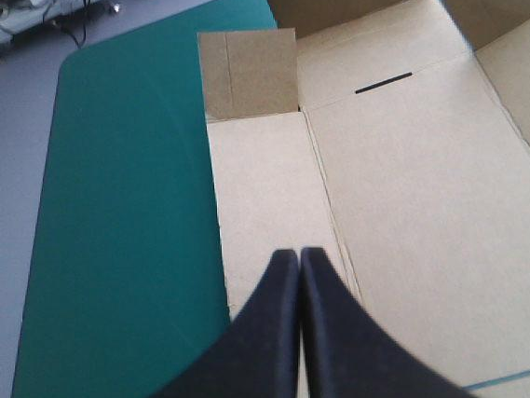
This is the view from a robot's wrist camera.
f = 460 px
To get my fingers lined up with the box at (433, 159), which way and how far do I move sideways?
Options: 126 mm to the left | 126 mm to the right

126 mm to the right

Determine the axial distance between the fingertips and the teal-green cover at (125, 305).
Options: 252 mm | 56 mm | 119 mm

252 mm

lateral/vertical alignment correction for the teal-green cover
Options: 155 mm to the left, 204 mm up | 155 mm to the right, 204 mm up | 155 mm to the left, 204 mm down | 155 mm to the right, 204 mm down

155 mm to the left, 204 mm down

If the gripper moves 500 mm in the direction it points, is it still short of the box, or not?
Options: No | Yes

No

